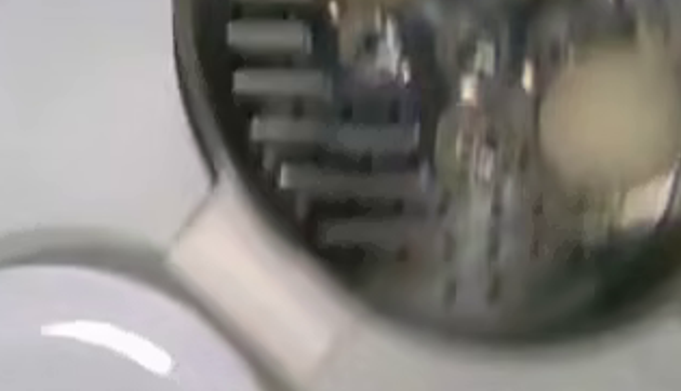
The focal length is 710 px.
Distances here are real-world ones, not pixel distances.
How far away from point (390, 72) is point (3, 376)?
1.015 ft

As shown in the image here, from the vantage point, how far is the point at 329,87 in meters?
0.356

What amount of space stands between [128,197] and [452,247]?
22.8 centimetres

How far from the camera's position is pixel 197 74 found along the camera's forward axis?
274 mm

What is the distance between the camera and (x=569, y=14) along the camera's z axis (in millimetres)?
383

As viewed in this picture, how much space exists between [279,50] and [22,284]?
0.224 m

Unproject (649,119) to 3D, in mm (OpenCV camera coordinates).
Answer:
(146, -35, 340)

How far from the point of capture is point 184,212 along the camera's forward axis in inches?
18.81

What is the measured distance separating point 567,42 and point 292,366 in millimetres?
224

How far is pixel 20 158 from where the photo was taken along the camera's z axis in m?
0.458

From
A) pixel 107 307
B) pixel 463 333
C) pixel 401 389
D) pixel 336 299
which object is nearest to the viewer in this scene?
pixel 336 299

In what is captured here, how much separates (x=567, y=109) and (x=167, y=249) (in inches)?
10.59

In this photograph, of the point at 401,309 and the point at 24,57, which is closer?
the point at 401,309

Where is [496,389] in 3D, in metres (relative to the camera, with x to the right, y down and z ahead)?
(0.115, 0.144, 0.517)

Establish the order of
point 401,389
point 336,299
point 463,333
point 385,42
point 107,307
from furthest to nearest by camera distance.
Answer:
point 401,389 → point 107,307 → point 385,42 → point 463,333 → point 336,299

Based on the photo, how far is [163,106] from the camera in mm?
479

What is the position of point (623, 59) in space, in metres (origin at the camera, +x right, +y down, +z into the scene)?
(0.139, -0.066, 0.356)

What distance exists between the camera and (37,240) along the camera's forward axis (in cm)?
45.7

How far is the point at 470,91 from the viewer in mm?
370

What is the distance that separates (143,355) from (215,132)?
0.772 feet

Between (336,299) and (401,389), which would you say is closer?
(336,299)

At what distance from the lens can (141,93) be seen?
1.565ft
